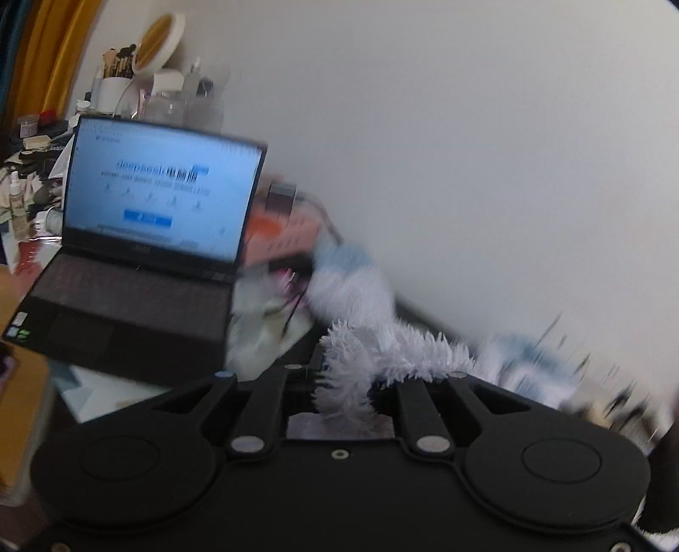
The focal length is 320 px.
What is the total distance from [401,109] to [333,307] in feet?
1.290

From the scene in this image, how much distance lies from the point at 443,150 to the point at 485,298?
299 millimetres

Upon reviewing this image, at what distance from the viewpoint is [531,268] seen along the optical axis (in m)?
0.534

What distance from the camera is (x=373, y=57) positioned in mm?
503

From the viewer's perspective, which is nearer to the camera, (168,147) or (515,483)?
(515,483)

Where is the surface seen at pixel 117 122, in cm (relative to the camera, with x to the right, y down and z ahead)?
(-33.0, -23.0, 34.0)

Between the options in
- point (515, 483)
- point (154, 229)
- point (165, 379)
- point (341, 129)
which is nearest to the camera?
point (515, 483)

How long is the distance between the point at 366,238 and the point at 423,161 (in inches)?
7.86

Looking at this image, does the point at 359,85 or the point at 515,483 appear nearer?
the point at 515,483

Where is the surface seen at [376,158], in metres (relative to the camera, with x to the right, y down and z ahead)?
(0.070, -0.237, 0.597)

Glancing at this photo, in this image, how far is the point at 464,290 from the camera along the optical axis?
1.970 ft

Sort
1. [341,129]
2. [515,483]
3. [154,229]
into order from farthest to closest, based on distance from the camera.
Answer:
1. [341,129]
2. [154,229]
3. [515,483]

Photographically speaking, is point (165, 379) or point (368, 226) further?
point (368, 226)

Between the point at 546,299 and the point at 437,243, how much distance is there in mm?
253

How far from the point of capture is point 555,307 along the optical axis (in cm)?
52.4

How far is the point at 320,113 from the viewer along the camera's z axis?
1.901 feet

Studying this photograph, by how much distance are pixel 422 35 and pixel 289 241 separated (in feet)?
1.609

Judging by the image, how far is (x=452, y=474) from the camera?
0.050 metres

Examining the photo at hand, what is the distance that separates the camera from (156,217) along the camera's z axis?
42.3 centimetres

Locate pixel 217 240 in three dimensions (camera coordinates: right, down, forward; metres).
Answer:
(-0.191, -0.058, 0.463)

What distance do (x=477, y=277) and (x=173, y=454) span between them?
614 mm

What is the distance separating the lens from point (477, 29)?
424mm

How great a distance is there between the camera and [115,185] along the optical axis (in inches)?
14.95
